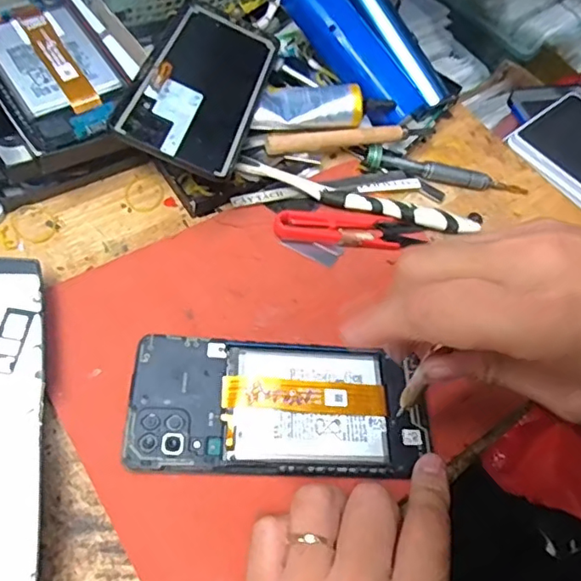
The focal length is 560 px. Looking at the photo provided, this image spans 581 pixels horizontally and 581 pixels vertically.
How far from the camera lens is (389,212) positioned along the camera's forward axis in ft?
1.250

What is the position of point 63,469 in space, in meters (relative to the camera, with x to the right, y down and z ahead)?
(-0.113, 0.089, 0.279)

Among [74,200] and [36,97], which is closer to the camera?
[36,97]

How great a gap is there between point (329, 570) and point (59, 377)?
166 millimetres

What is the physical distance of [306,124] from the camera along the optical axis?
1.262ft

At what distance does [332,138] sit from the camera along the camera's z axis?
39.4 cm

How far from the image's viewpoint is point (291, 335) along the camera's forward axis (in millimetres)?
331

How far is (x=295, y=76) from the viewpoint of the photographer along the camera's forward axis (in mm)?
430

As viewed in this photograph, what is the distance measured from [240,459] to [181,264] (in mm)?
125

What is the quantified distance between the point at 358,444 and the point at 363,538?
61 millimetres

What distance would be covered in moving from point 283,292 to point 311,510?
5.49 inches

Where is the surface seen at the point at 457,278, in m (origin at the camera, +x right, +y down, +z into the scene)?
(0.064, -0.005, 0.216)

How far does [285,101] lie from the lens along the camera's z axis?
1.293ft

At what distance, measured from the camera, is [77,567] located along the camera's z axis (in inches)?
10.16

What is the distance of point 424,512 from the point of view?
0.842 feet

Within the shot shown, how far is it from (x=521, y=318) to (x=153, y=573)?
198 millimetres

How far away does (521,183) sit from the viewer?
431 mm

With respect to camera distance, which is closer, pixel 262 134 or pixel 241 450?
pixel 241 450

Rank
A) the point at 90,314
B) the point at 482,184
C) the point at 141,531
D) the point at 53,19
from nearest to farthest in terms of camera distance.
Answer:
the point at 141,531 < the point at 90,314 < the point at 53,19 < the point at 482,184

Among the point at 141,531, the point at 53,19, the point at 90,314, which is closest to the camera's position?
the point at 141,531

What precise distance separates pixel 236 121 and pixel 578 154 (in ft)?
1.078

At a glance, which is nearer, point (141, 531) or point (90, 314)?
point (141, 531)

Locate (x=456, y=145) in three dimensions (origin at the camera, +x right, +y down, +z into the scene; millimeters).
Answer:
(131, -114, 443)
